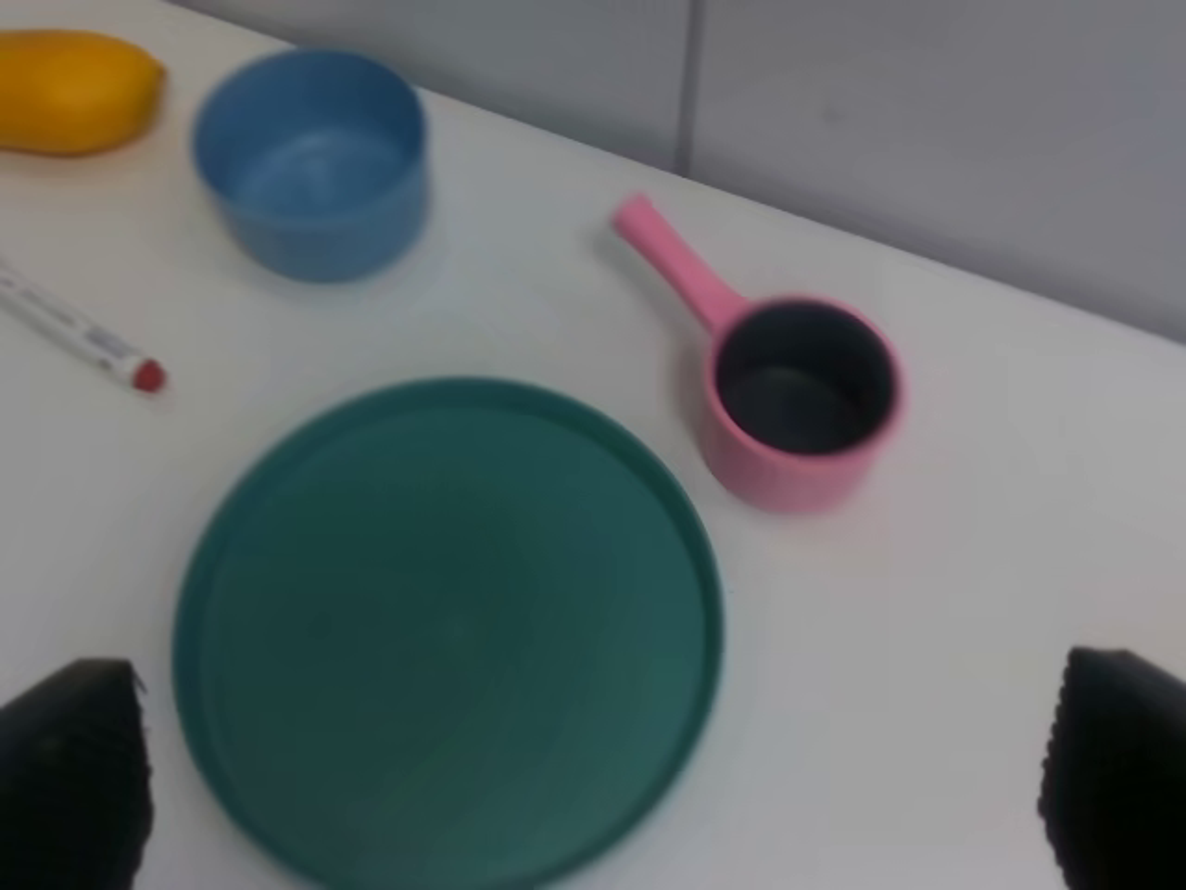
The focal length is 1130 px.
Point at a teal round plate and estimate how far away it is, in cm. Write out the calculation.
Location: (447, 644)
Endpoints: (175, 634), (721, 634)
Apparent size = 721 - 175 = 546 px
Real size ≈ 22.6 cm
Distance from the camera = focal length · real size / apparent size = 1130 · 22.6 / 546 = 46.8 cm
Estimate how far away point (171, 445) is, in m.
0.52
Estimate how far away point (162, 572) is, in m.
0.49
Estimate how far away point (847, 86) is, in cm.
53.3
